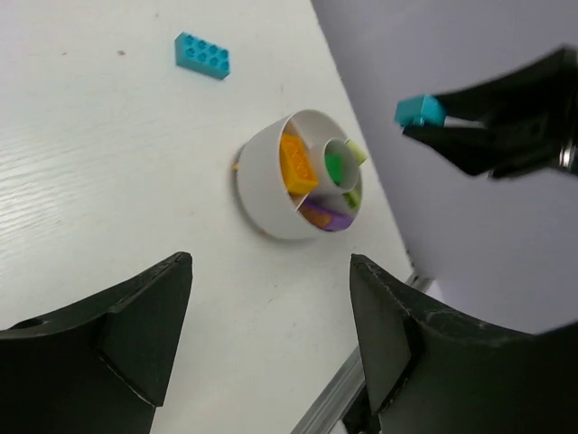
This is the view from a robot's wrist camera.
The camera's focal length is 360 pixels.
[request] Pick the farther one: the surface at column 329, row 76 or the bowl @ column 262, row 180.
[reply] the surface at column 329, row 76
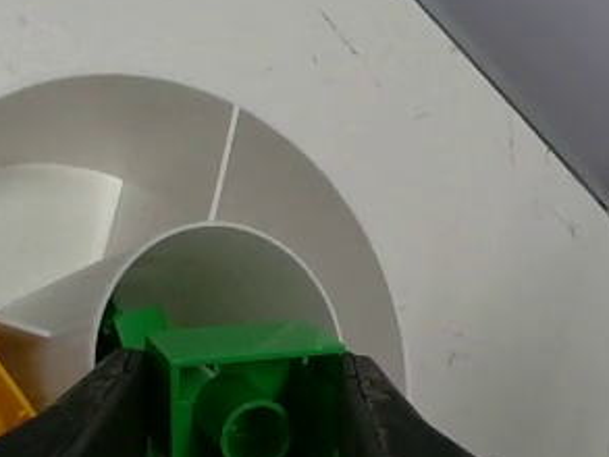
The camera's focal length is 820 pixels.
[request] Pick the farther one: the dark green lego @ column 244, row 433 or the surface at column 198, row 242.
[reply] the surface at column 198, row 242
